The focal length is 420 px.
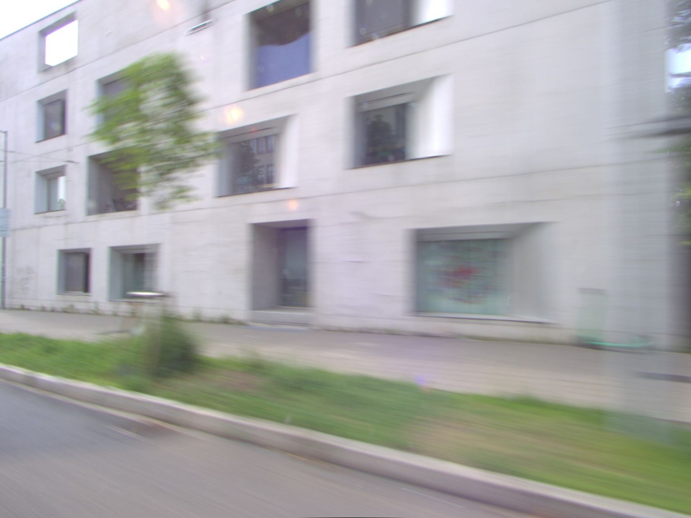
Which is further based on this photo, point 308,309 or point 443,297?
point 308,309

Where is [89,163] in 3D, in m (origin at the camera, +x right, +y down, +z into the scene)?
(-10.97, -3.93, 18.38)

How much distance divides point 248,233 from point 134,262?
7.58 m

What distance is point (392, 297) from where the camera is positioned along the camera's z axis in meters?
10.9

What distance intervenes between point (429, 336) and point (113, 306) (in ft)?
43.1

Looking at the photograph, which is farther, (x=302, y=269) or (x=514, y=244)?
(x=302, y=269)

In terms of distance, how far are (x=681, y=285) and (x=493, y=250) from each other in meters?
3.66

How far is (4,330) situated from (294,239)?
28.5 ft

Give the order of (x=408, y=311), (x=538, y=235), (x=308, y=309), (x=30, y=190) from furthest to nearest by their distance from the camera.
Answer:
(x=30, y=190) > (x=308, y=309) > (x=408, y=311) > (x=538, y=235)

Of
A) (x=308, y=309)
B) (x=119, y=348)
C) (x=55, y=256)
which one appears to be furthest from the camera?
(x=55, y=256)

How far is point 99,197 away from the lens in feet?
61.3

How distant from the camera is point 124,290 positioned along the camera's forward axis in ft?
58.2

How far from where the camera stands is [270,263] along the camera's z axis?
46.9ft

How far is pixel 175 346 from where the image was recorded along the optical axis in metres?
6.57

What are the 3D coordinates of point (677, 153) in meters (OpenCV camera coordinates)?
(5.09, -1.56, 6.46)

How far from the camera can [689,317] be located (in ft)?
27.2

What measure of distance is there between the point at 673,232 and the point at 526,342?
3.42 metres

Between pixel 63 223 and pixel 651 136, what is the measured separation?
21.8 meters

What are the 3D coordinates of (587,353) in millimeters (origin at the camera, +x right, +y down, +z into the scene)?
(4641, 1738, 8031)

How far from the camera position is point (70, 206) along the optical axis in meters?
18.9

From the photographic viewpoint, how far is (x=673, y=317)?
7947 millimetres

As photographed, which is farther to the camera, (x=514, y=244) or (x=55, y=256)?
(x=55, y=256)

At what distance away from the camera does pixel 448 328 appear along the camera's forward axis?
10.1 meters
